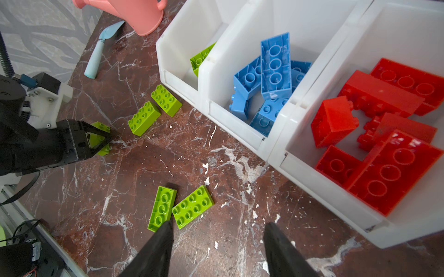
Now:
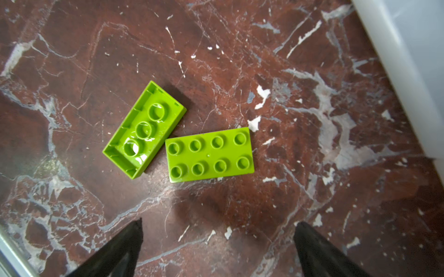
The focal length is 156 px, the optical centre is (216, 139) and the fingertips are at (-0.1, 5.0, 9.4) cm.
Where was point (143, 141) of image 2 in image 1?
[162, 214]
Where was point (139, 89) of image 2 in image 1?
[156, 191]
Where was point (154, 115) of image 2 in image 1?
[164, 199]
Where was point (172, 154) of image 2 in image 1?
[175, 214]
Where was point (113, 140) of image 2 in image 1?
[151, 220]
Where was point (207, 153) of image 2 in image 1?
[189, 206]
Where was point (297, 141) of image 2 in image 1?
[228, 179]
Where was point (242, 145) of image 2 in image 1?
[201, 194]
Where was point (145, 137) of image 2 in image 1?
[163, 212]
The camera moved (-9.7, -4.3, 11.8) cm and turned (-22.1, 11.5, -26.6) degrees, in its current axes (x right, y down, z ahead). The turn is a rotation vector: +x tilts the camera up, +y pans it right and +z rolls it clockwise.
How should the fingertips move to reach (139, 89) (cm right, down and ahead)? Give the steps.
In image 1: (156, 191)
Lens distortion: small
Corrected for the turn = (156, 191) rotated by (22.1, -11.5, 26.6) degrees = (114, 90)
Shift in x = 114 - 139 = -25 px
Pixels from centre = 114 - 216 = -102 px
Depth = (focal length * move right - pixels from centre * move ahead) / shift = (156 * (-9.7) - (-102) * 11.8) / (-25) = (-1513.2 - (-1203.6)) / (-25) = -309.6 / (-25) = 12.4 cm
Right of the camera ≈ -6.1 cm
Down from the camera ≈ -3.7 cm
Offset = (right, down, depth) - fingertips = (-6.1, -3.7, 12.4) - (-0.1, 5.0, 9.4) = (-6.0, -8.7, 3.0) cm
Would the fingertips close on that exact spot? no
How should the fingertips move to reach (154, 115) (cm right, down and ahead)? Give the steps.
In image 1: (164, 199)
Lens distortion: small
Corrected for the turn = (164, 199) rotated by (22.1, -11.5, 26.6) degrees = (121, 102)
Shift in x = 121 - 154 = -33 px
Pixels from centre = 121 - 216 = -95 px
Depth = (focal length * move right - pixels from centre * move ahead) / shift = (156 * (-9.7) - (-95) * 11.8) / (-33) = (-1513.2 - (-1121)) / (-33) = -392.2 / (-33) = 11.9 cm
Right of the camera = (x - centre x) * depth / focal length = (154 - 216) * 11.9 / 156 = -4.7 cm
Down from the camera = (y - centre y) * depth / focal length = (115 - 139) * 11.9 / 156 = -1.8 cm
Offset = (right, down, depth) - fingertips = (-4.7, -1.8, 11.9) - (-0.1, 5.0, 9.4) = (-4.6, -6.8, 2.5) cm
Would the fingertips close on that exact spot? no
